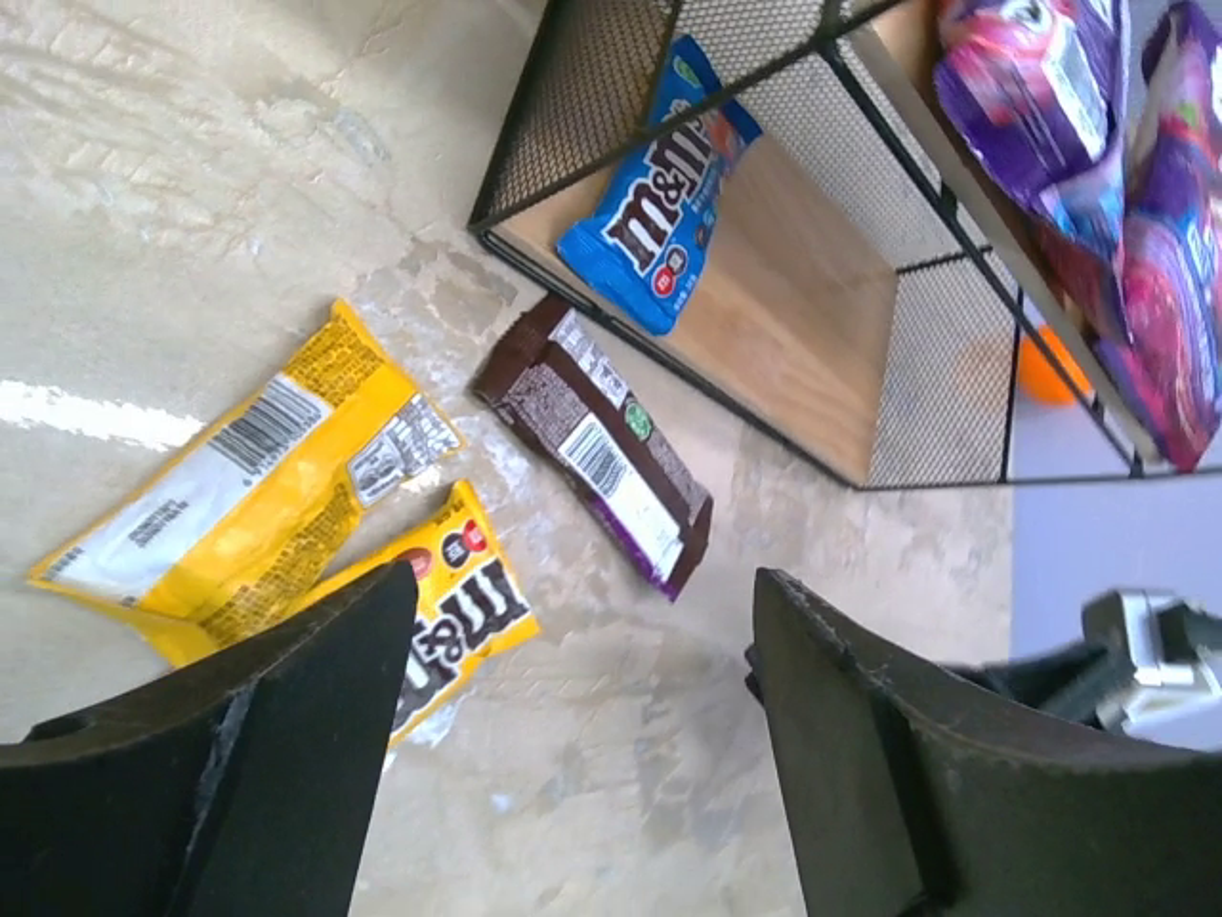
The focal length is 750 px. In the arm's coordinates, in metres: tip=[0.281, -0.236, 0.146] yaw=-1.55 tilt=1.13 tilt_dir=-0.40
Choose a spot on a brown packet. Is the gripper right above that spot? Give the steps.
Brown packet: pixel (548, 381)
Where the gripper would land: (330, 577)
Error right in the picture ≈ 0.078 m
Error up in the picture ≈ 0.077 m
Picture right, in the arm's axes = (cos(yaw), sin(yaw)) = (cos(-1.55), sin(-1.55)) = (0.021, -1.000)
Picture up, in the arm's axes = (-sin(yaw), cos(yaw)) = (1.000, 0.021)
Move = error right · picture right + error up · picture up = 0.078 · (0.021, -1.000) + 0.077 · (1.000, 0.021) = (0.079, -0.076) m
Goal = tip + move = (0.281, -0.236) + (0.079, -0.076) = (0.360, -0.312) m
Distance to move = √(0.079² + (-0.076)²) = 0.110 m
Lined up (within 0.02 m)? 0.110 ≥ 0.02, so no
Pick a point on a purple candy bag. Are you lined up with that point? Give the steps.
Purple candy bag: pixel (1033, 71)
Where the gripper would land: (330, 577)
Error right in the picture ≈ 0.083 m
Error up in the picture ≈ 0.119 m
Picture right, in the arm's axes = (cos(yaw), sin(yaw)) = (cos(-1.55), sin(-1.55)) = (0.021, -1.000)
Picture up, in the arm's axes = (-sin(yaw), cos(yaw)) = (1.000, 0.021)
Move = error right · picture right + error up · picture up = 0.083 · (0.021, -1.000) + 0.119 · (1.000, 0.021) = (0.121, -0.081) m
Goal = tip + move = (0.281, -0.236) + (0.121, -0.081) = (0.402, -0.317) m
Distance to move = √(0.121² + (-0.081)²) = 0.146 m
Lined up (within 0.02 m)? 0.146 ≥ 0.02, so no
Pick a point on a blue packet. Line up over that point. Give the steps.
Blue packet: pixel (638, 253)
Where the gripper would land: (330, 577)
Error right in the picture ≈ 0.106 m
Error up in the picture ≈ 0.132 m
Picture right, in the arm's axes = (cos(yaw), sin(yaw)) = (cos(-1.55), sin(-1.55)) = (0.021, -1.000)
Picture up, in the arm's axes = (-sin(yaw), cos(yaw)) = (1.000, 0.021)
Move = error right · picture right + error up · picture up = 0.106 · (0.021, -1.000) + 0.132 · (1.000, 0.021) = (0.134, -0.103) m
Goal = tip + move = (0.281, -0.236) + (0.134, -0.103) = (0.415, -0.339) m
Distance to move = √(0.134² + (-0.103)²) = 0.169 m
Lined up before the move (within 0.02 m)? 0.169 ≥ 0.02, so no
